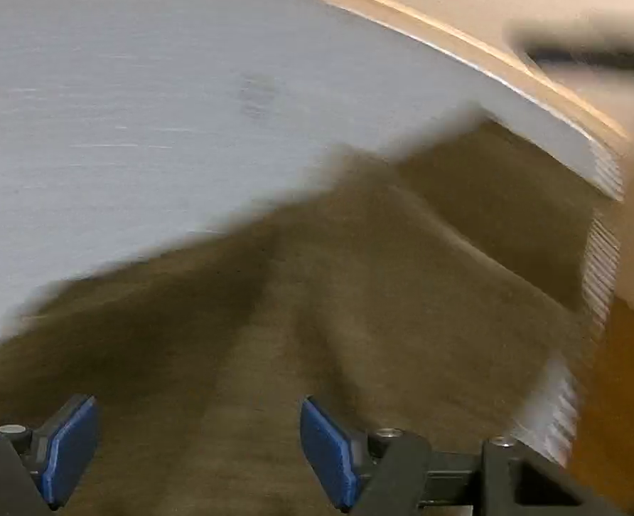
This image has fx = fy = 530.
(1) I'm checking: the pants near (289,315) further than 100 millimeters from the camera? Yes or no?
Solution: yes
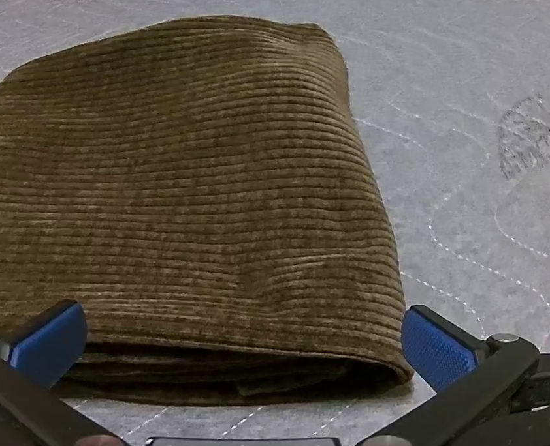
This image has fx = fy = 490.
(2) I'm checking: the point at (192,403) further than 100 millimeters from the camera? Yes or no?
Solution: yes
